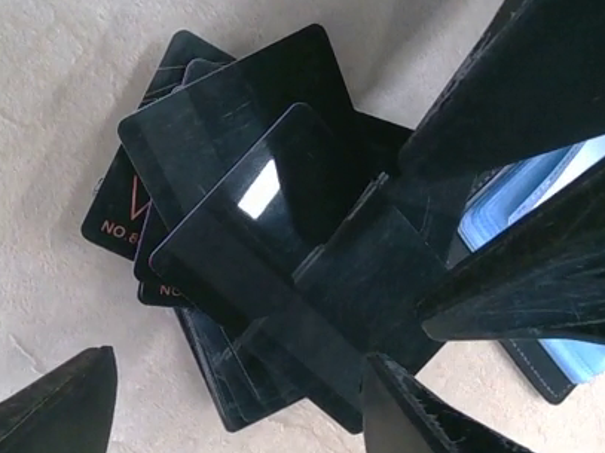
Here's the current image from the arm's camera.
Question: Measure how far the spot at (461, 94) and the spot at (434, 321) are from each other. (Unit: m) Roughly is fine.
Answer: Best guess: 0.05m.

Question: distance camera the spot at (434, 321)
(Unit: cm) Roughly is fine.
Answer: About 14cm.

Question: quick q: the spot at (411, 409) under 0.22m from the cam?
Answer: yes

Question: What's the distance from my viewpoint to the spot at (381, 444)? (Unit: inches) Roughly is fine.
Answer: About 5in.

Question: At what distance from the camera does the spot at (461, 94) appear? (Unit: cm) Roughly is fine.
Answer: 14cm from the camera.

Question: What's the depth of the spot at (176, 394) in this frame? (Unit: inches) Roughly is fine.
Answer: 8in or so.

